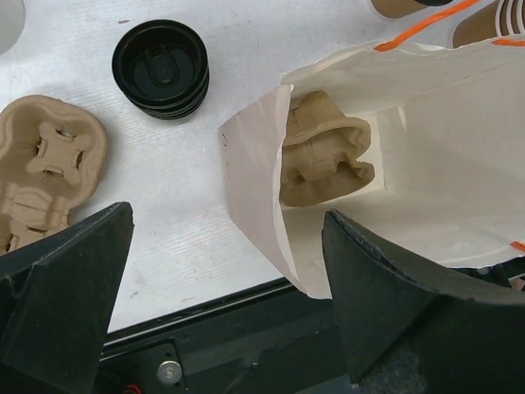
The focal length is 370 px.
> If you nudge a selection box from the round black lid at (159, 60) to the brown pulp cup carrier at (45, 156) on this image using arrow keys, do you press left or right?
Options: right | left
left
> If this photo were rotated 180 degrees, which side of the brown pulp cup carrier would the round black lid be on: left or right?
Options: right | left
left
